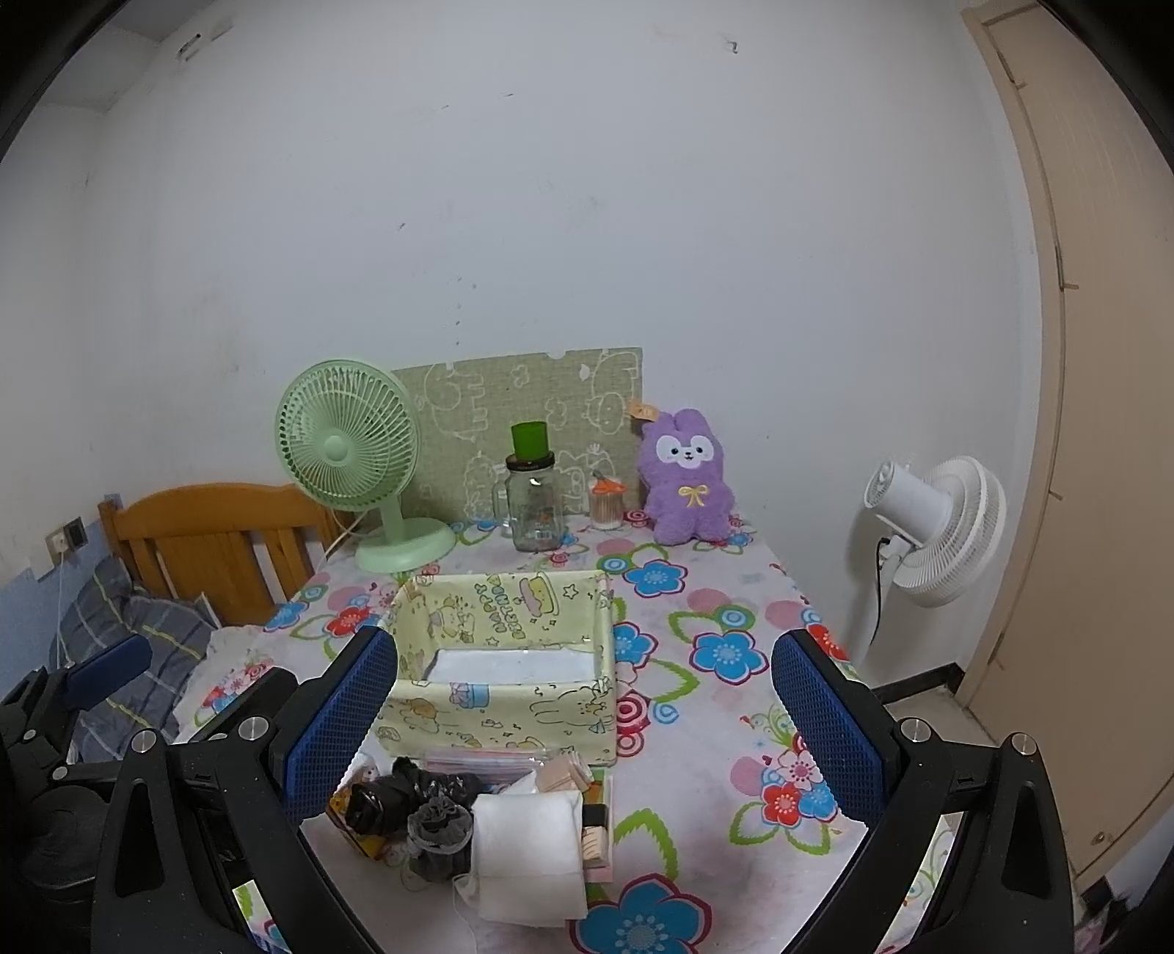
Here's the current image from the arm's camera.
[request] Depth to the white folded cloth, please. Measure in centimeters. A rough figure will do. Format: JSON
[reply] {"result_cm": 21}
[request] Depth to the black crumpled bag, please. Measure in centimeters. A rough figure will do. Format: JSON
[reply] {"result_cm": 23}
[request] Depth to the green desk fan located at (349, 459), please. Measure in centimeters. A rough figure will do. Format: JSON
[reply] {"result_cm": 53}
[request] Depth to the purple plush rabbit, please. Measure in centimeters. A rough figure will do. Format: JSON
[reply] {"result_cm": 65}
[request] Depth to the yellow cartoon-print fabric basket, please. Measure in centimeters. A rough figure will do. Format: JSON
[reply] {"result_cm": 29}
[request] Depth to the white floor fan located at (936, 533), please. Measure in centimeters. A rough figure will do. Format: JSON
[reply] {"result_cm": 61}
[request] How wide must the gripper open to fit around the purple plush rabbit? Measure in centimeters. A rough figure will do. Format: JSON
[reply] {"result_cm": 12}
